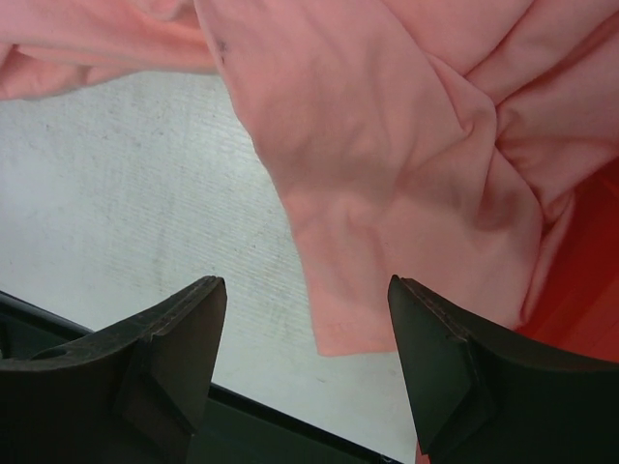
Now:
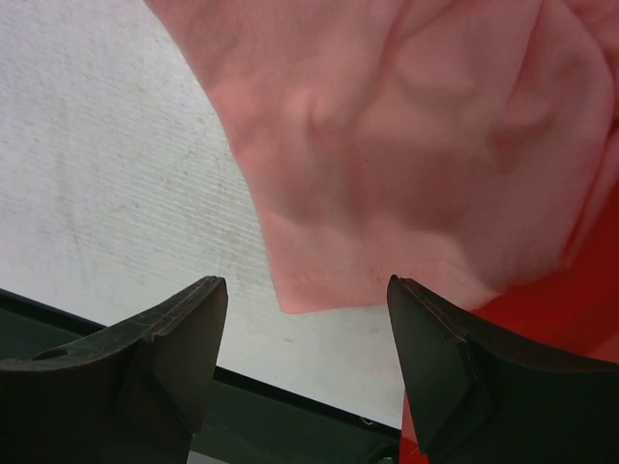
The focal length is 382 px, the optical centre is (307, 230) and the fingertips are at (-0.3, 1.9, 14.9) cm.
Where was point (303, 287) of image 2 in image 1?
[336, 335]
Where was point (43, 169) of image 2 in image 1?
[147, 239]
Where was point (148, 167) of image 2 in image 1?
[226, 241]
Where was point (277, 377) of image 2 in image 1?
[309, 414]
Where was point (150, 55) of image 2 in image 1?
[240, 170]
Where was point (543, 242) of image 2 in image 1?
[506, 303]
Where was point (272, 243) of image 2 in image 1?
[314, 298]
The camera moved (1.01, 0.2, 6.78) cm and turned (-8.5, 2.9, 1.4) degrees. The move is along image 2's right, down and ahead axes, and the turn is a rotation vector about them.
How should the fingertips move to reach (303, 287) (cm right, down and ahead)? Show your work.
Same point in image 1: (336, 335)
Lens distortion: small
Without the rotation = (336, 335) rotated by (8.5, -2.9, -1.4) degrees = (318, 275)
Disparity in x = 318 - 303 = 15 px
Pixels from centre = 318 - 307 = 11 px
Depth = (focal length · move right - pixels from centre · move ahead) / disparity = (382 · 1.01 - 11 · 6.78) / 15 = (385.82 - 74.58) / 15 = 311.24 / 15 = 20.7 cm
Right of the camera = (x - centre x) · depth / focal length = (303 - 307) · 20.7 / 382 = -0.2 cm
Down from the camera = (y - centre y) · depth / focal length = (287 - 230) · 20.7 / 382 = 3.1 cm
From the fingertips = (right, down, depth) - fingertips = (-0.2, 3.1, 20.7) - (-0.3, 1.9, 14.9) = (0.1, 1.2, 5.8) cm
Would the fingertips close on that exact spot? no
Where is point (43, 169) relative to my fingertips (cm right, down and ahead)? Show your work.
Same point in image 1: (147, 239)
Lens distortion: small
Without the rotation = (147, 239) rotated by (8.5, -2.9, -1.4) degrees = (122, 186)
Disparity in x = 122 - 43 = 79 px
Pixels from centre = 122 - 307 = -185 px
Depth = (focal length · move right - pixels from centre · move ahead) / disparity = (382 · 1.01 - (-185) · 6.78) / 79 = (385.82 - (-1254.3)) / 79 = 1640.12 / 79 = 20.8 cm
Right of the camera ≈ -14.6 cm
Down from the camera ≈ -3.4 cm
From the fingertips = (right, down, depth) - fingertips = (-14.6, -3.4, 20.8) - (-0.3, 1.9, 14.9) = (-14.3, -5.3, 5.9) cm
Would the fingertips close on that exact spot? no
